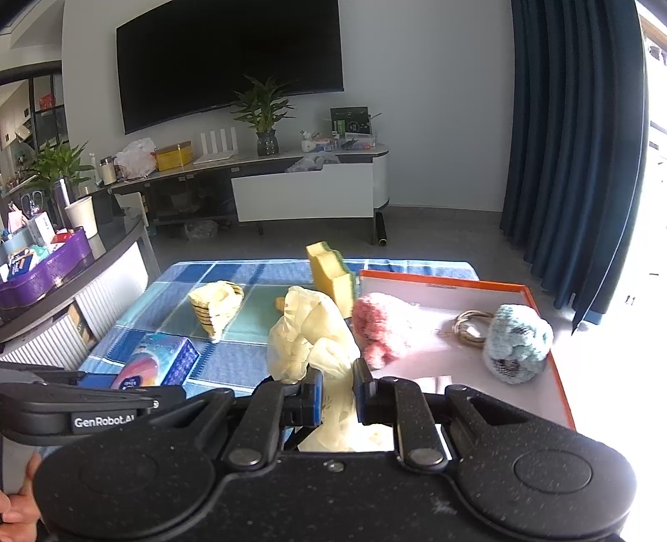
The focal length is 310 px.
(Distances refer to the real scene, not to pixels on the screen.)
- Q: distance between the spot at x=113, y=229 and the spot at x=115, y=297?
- 19.1 centimeters
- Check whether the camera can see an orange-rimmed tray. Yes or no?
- Yes
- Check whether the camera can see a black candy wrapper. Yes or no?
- No
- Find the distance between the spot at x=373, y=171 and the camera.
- 117.1 centimeters
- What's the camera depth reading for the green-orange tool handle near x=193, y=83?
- I can't spot any green-orange tool handle.
